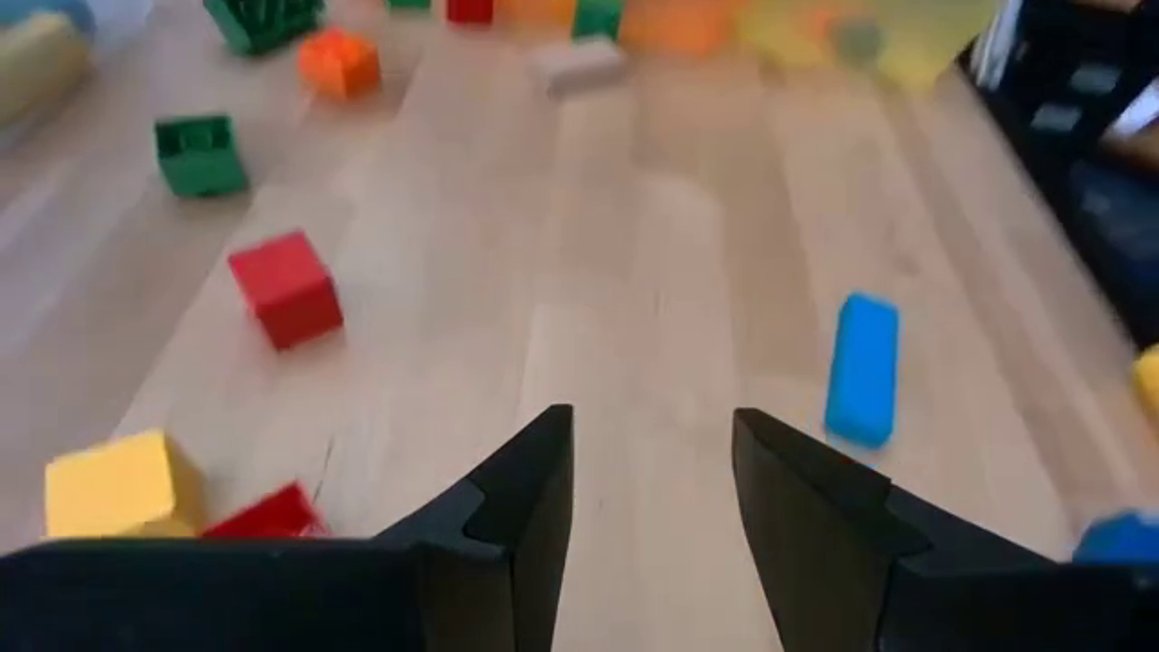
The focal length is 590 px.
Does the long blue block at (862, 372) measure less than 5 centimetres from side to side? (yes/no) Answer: yes
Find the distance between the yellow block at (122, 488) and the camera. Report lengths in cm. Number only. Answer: 16.7
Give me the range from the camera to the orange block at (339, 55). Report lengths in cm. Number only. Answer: 32.7
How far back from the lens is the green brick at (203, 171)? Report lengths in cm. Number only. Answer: 26.5
